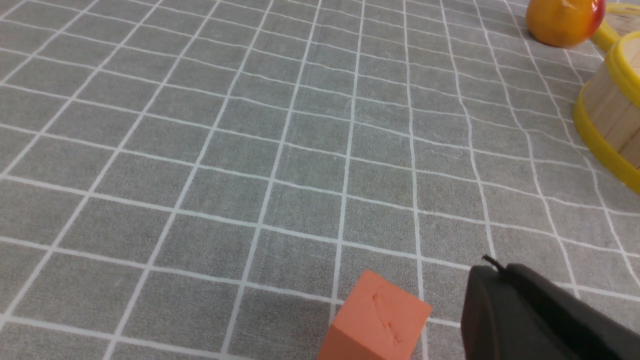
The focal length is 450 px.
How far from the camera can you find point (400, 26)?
1.588 ft

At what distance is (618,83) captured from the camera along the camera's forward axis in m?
0.369

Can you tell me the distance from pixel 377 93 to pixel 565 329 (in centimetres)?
31.5

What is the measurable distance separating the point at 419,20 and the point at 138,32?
0.969 feet

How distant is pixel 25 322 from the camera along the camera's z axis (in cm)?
20.0

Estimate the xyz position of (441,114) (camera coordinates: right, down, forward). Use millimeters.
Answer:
(99, -60, 381)

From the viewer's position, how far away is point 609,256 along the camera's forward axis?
0.305 meters

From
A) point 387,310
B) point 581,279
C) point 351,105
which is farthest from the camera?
point 351,105

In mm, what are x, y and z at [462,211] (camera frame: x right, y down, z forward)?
(94, 17, 306)

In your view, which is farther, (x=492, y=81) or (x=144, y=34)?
(x=492, y=81)

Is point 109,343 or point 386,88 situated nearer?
point 109,343

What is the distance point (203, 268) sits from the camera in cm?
23.6

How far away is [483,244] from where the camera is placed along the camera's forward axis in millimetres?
289

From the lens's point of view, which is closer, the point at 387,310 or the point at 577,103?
the point at 387,310

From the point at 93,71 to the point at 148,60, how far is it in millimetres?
41

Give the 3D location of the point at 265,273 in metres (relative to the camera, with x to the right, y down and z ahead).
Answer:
(-0.031, 0.047, 0.242)

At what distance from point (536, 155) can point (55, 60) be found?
0.374m

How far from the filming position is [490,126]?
385 millimetres

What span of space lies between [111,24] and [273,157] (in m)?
0.193

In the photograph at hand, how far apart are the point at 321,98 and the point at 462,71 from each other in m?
0.164

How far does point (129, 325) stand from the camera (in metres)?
0.209

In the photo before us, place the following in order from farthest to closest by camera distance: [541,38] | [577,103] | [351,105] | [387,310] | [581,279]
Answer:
[541,38] → [577,103] → [351,105] → [581,279] → [387,310]

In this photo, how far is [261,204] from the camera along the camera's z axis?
0.274 m
